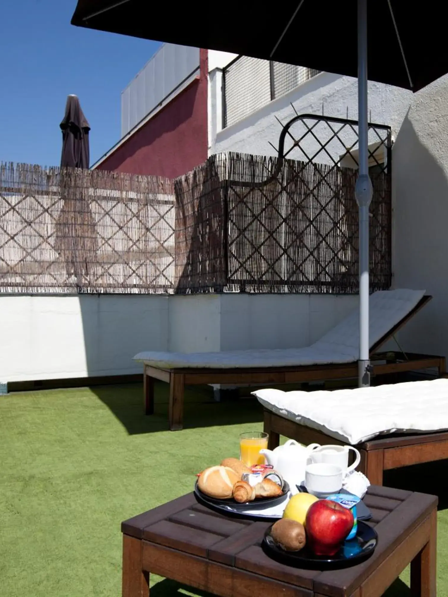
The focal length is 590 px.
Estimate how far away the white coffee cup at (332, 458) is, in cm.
147.8
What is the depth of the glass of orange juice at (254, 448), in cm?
163.6
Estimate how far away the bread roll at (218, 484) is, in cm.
142.9
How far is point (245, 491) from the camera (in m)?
1.384
